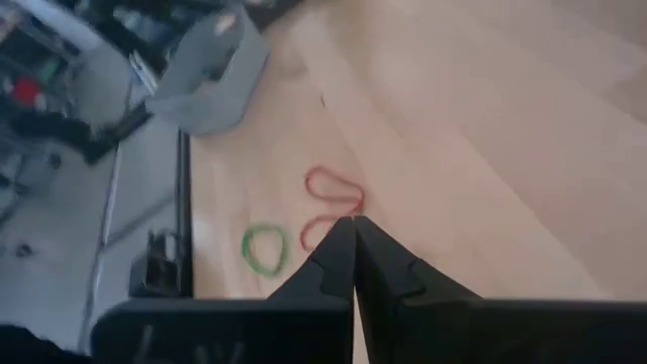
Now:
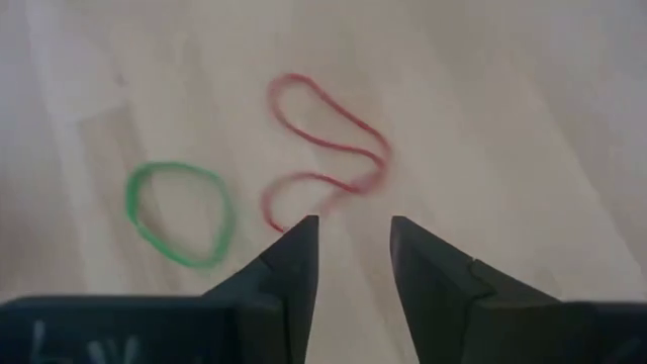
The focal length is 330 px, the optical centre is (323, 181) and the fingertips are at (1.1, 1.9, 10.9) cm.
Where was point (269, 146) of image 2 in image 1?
[305, 207]
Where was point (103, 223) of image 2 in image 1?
[233, 261]
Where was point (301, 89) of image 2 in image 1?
[321, 174]
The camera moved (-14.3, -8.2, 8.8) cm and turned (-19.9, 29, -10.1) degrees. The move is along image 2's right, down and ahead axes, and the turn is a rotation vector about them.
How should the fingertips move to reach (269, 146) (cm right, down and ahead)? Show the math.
In image 1: (305, 207)
Lens distortion: small
Corrected for the turn = (305, 207) rotated by (19.9, -29, 10.1) degrees = (116, 60)
Disparity in x = 116 - 269 = -153 px
Pixels from centre = 116 - 323 = -207 px
Depth = (focal length * move right - pixels from centre * move ahead) / disparity = (330 * (-14.3) - (-207) * 8.8) / (-153) = (-4719 - (-1821.6)) / (-153) = -2897.4 / (-153) = 18.9 cm
Right of the camera = (x - centre x) * depth / focal length = (269 - 323) * 18.9 / 330 = -3.1 cm
Down from the camera = (y - centre y) * depth / focal length = (146 - 181) * 18.9 / 330 = -2.0 cm
Offset = (right, down, depth) - fingertips = (-3.1, -2.0, 18.9) - (1.1, 1.9, 10.9) = (-4.2, -3.9, 8.0) cm
Between the fingers? no
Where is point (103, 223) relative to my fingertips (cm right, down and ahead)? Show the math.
In image 1: (233, 261)
Lens distortion: small
Corrected for the turn = (233, 261) rotated by (19.9, -29, 10.1) degrees = (-2, 109)
Disparity in y = 109 - 223 = -114 px
Pixels from centre = 109 - 181 = -72 px
Depth = (focal length * move down - pixels from centre * move ahead) / disparity = (330 * (-8.2) - (-72) * 8.8) / (-114) = (-2706 - (-633.6)) / (-114) = -2072.4 / (-114) = 18.2 cm
Right of the camera: about -12.3 cm
Down from the camera: about 2.4 cm
Offset = (right, down, depth) - fingertips = (-12.3, 2.4, 18.2) - (1.1, 1.9, 10.9) = (-13.4, 0.5, 7.3) cm
Between the fingers? no
